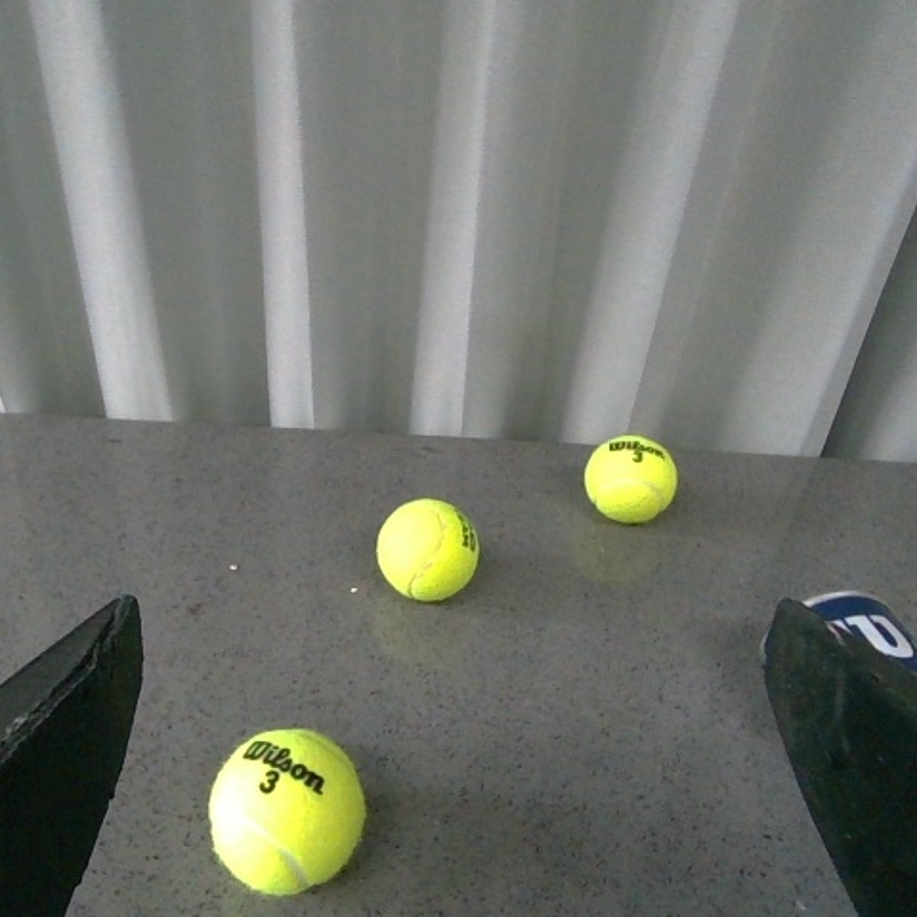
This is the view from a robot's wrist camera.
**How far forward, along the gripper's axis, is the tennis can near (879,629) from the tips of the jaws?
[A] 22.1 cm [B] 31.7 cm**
A

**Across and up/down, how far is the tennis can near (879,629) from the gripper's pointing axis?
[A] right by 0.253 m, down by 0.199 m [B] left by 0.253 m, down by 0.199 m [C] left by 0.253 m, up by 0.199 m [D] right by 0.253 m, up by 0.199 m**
A

